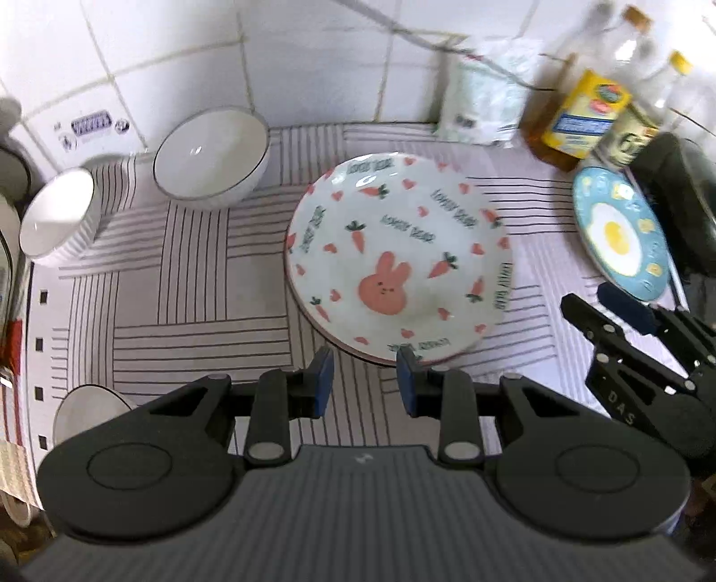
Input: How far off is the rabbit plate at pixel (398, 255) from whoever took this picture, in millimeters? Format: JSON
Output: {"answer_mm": 294}
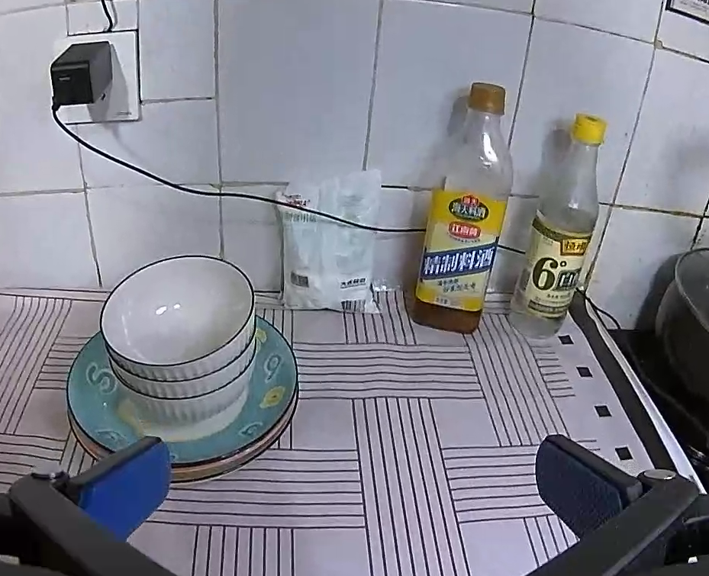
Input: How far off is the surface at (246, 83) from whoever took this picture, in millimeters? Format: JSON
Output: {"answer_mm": 511}
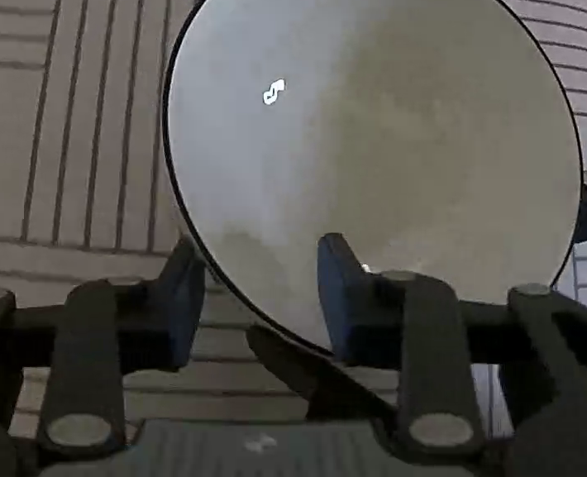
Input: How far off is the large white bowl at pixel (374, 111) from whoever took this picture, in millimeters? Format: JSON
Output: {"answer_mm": 183}
